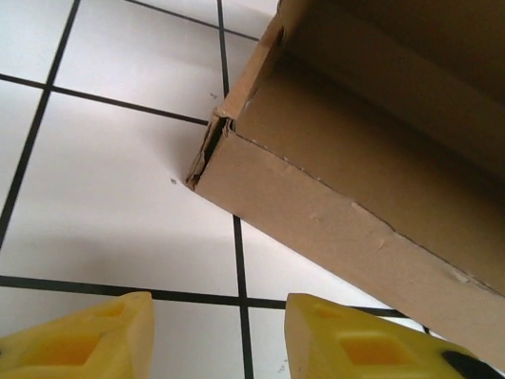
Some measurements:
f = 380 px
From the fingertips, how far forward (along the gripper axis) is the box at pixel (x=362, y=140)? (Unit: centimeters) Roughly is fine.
approx. 16 cm
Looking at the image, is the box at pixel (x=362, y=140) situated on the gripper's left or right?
right
